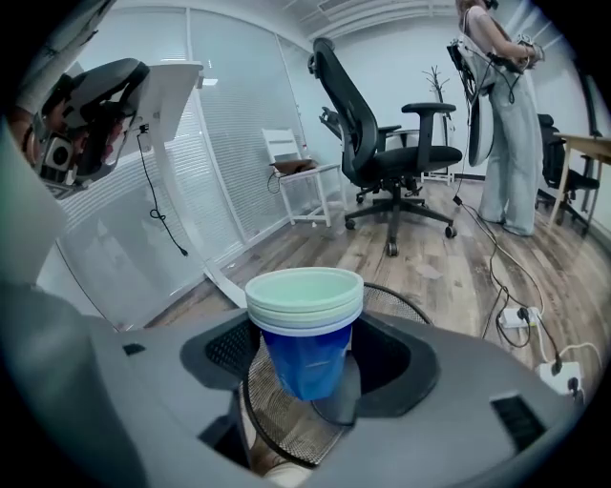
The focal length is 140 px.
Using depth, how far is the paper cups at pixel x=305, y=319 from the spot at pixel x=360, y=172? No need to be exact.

692 millimeters

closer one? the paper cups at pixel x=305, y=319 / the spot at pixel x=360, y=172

the paper cups at pixel x=305, y=319

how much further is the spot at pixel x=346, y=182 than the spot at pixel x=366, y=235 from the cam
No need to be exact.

1317 millimeters

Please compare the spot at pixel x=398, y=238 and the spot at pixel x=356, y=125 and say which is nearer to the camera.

the spot at pixel x=356, y=125

